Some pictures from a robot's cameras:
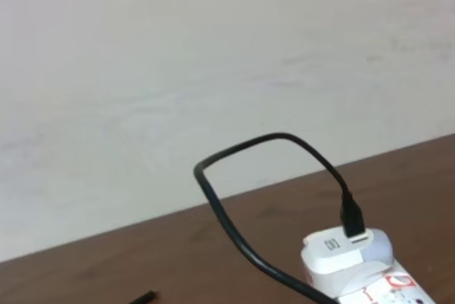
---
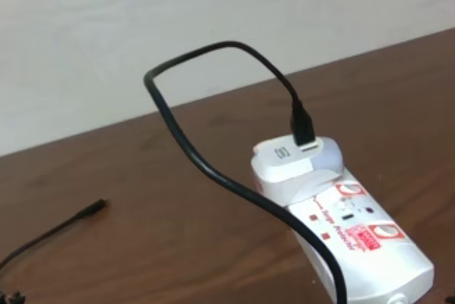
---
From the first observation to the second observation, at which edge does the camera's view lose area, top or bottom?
top
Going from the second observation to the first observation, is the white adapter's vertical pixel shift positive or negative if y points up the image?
negative
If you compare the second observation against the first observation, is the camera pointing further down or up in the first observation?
up
